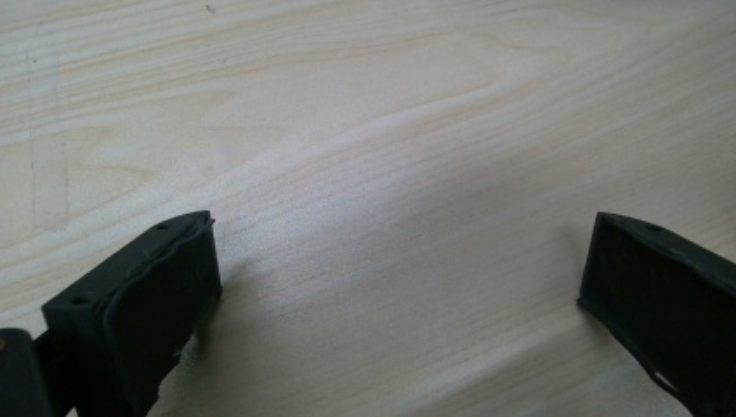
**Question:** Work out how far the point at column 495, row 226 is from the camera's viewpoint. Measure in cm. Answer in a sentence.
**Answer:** Seen from the camera, the point at column 495, row 226 lies at a depth of 10.7 cm.

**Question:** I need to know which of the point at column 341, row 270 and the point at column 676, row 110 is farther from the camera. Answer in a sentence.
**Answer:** When the point at column 341, row 270 and the point at column 676, row 110 are compared by camera distance, the farther is the point at column 676, row 110.

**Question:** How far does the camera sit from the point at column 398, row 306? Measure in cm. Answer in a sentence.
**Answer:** Looking through the camera, the point at column 398, row 306 is about 9.7 cm away.

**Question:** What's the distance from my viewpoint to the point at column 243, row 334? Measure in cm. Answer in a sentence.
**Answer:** In camera coordinates, the point at column 243, row 334 has a depth of 9.4 cm.

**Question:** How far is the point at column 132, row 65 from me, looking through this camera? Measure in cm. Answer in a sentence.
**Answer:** The photo places the point at column 132, row 65 at a depth of 13.3 cm.

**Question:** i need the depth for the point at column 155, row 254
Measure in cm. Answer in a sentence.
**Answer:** The point at column 155, row 254 has a depth from the camera of 6.8 cm.

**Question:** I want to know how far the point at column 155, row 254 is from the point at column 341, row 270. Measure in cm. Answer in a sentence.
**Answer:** Between the point at column 155, row 254 and the point at column 341, row 270, the distance is 4.7 cm.

